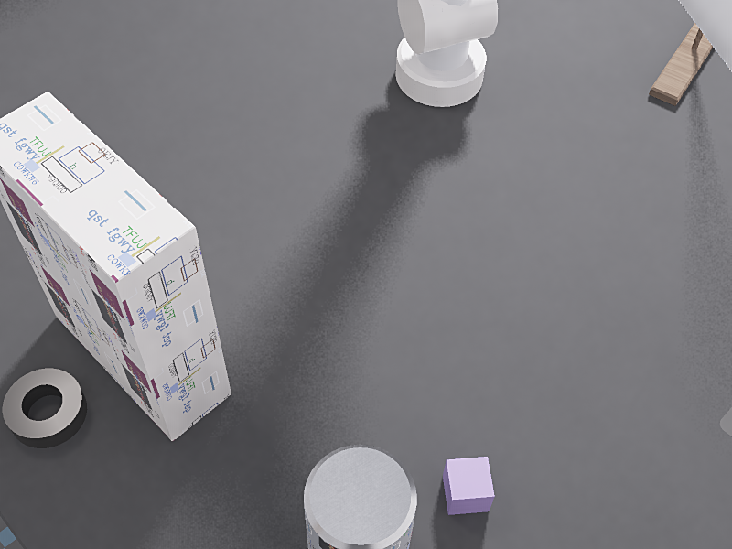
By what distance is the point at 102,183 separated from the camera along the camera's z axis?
601 millimetres

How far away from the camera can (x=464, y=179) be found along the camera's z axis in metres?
0.91

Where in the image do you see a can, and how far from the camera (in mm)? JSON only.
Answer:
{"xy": [360, 500], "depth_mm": 609}

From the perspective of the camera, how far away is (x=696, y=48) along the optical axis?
0.99 metres

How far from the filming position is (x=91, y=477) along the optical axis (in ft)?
2.39

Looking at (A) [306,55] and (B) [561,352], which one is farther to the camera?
(A) [306,55]

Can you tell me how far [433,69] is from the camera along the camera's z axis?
94.0cm

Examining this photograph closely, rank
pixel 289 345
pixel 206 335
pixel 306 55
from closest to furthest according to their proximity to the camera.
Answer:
pixel 206 335 < pixel 289 345 < pixel 306 55

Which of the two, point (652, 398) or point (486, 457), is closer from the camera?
point (486, 457)

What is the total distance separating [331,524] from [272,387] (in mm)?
197

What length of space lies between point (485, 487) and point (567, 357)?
0.16 m

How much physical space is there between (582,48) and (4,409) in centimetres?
68.1

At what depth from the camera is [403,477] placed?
618mm

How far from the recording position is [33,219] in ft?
2.06

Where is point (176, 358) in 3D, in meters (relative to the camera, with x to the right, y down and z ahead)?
(-0.135, 0.059, 0.668)

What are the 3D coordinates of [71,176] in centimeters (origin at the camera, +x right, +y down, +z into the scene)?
(-18.9, -6.3, 60.4)

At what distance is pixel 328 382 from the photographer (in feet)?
2.56

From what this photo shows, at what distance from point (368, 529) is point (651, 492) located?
258mm

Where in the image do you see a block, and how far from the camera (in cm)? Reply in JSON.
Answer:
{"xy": [468, 485], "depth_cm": 69.9}
